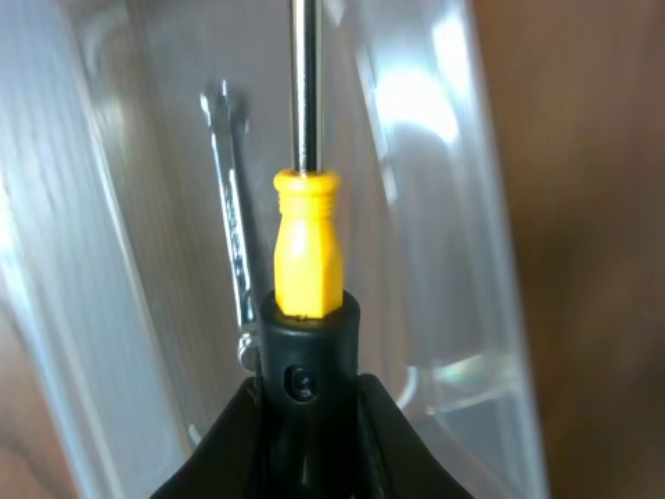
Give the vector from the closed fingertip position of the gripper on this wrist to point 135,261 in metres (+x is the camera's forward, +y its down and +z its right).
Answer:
(0.163, -0.027, -0.110)

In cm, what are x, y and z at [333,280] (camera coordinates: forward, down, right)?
(8.0, 0.5, 0.0)

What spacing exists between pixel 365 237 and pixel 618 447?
242mm

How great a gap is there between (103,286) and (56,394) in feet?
0.237

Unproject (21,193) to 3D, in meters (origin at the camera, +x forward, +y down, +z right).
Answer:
(0.243, -0.032, -0.177)

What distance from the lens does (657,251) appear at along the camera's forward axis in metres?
0.319

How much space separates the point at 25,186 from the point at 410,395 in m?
0.267

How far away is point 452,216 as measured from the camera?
11.38 inches

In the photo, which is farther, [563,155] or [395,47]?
[563,155]

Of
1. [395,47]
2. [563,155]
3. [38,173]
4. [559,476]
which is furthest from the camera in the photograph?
[559,476]

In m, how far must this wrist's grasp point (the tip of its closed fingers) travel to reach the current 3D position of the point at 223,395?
0.200

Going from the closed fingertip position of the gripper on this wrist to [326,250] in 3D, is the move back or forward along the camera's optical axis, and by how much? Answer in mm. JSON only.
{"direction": "back", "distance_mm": 17}

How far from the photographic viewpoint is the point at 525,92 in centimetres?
29.0

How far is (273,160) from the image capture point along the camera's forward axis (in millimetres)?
264

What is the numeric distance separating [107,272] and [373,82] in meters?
0.194

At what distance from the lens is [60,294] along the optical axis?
253 mm

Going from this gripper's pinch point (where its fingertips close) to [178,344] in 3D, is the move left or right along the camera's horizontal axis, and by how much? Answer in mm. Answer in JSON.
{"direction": "left", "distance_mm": 88}

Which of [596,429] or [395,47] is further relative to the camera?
[596,429]

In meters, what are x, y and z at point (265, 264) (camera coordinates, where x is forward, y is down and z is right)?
(0.271, 0.009, -0.041)

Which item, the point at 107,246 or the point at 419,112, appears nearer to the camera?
the point at 107,246

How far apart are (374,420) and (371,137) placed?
0.221 m

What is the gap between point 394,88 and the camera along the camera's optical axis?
0.898ft

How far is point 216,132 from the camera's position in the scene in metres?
0.257

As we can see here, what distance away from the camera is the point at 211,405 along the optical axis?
0.275m

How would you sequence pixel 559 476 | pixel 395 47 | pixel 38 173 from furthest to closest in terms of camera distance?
1. pixel 559 476
2. pixel 395 47
3. pixel 38 173

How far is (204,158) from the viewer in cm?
25.8

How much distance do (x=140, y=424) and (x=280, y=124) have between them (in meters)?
0.202
